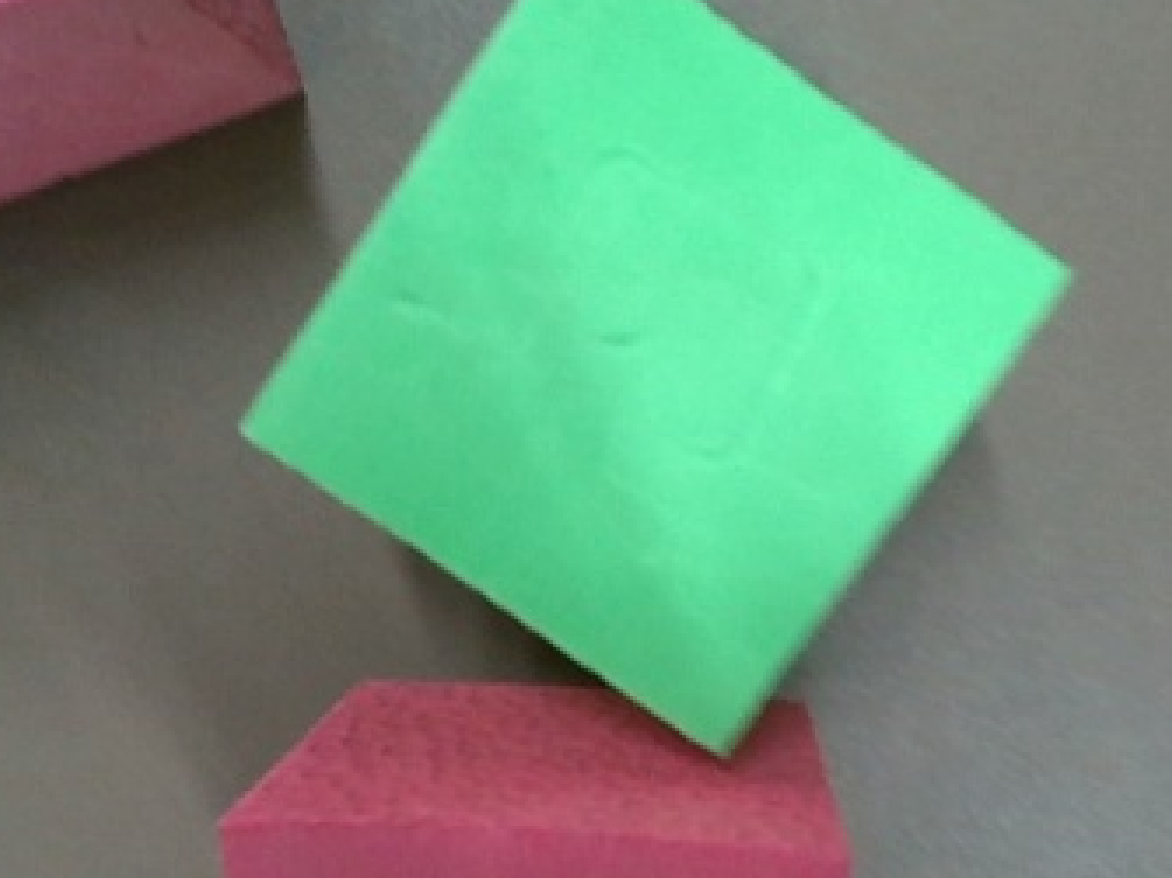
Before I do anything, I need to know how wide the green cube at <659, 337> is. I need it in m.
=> Approximately 0.060 meters.
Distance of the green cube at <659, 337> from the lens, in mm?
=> Approximately 135 millimeters.
